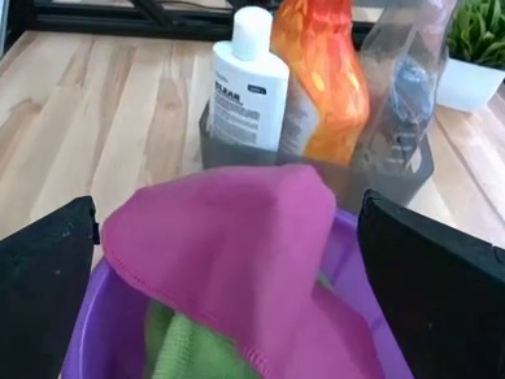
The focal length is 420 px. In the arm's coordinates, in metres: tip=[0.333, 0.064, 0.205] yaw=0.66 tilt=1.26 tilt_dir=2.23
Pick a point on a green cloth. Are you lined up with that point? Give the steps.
Green cloth: at (190, 352)
Going straight down, the gripper lands at: (224, 346)
Offset right in the image ≈ -0.013 m
Offset up in the image ≈ 0.010 m
Image right, in the arm's axes = (cos(yaw), sin(yaw)) = (cos(0.66), sin(0.66)) = (0.790, 0.613)
Image up, in the arm's axes = (-sin(yaw), cos(yaw)) = (-0.613, 0.790)
Move = offset right × image right + offset up × image up = -0.013 × (0.790, 0.613) + 0.010 × (-0.613, 0.790) = (-0.016, 0.000) m
Target = tip + move = (0.333, 0.064) + (-0.016, 0.000) = (0.317, 0.064) m
Length of the move = √((-0.016)² + 0.000²) = 0.016 m
Lined up (within 0.02 m)? 0.016 < 0.02, so yes
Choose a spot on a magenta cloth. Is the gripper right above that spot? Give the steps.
Magenta cloth: at (235, 256)
Going straight down, the gripper lands at: (224, 346)
Offset right in the image ≈ 0.006 m
Offset up in the image ≈ 0.037 m
Image right, in the arm's axes = (cos(yaw), sin(yaw)) = (cos(0.66), sin(0.66)) = (0.790, 0.613)
Image up, in the arm's axes = (-sin(yaw), cos(yaw)) = (-0.613, 0.790)
Move = offset right × image right + offset up × image up = 0.006 × (0.790, 0.613) + 0.037 × (-0.613, 0.790) = (-0.018, 0.033) m
Target = tip + move = (0.333, 0.064) + (-0.018, 0.033) = (0.315, 0.097) m
Length of the move = √((-0.018)² + 0.033²) = 0.038 m
Lined up (within 0.02 m)? 0.038 ≥ 0.02, so no
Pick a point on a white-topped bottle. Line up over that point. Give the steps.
White-topped bottle: at (248, 92)
Going straight down, the gripper lands at: (224, 346)
Offset right in the image ≈ 0.031 m
Offset up in the image ≈ 0.213 m
Image right, in the arm's axes = (cos(yaw), sin(yaw)) = (cos(0.66), sin(0.66)) = (0.790, 0.613)
Image up, in the arm's axes = (-sin(yaw), cos(yaw)) = (-0.613, 0.790)
Move = offset right × image right + offset up × image up = 0.031 × (0.790, 0.613) + 0.213 × (-0.613, 0.790) = (-0.106, 0.187) m
Target = tip + move = (0.333, 0.064) + (-0.106, 0.187) = (0.227, 0.251) m
Length of the move = √((-0.106)² + 0.187²) = 0.215 m
Lined up already (within 0.02 m)? 0.215 ≥ 0.02, so no
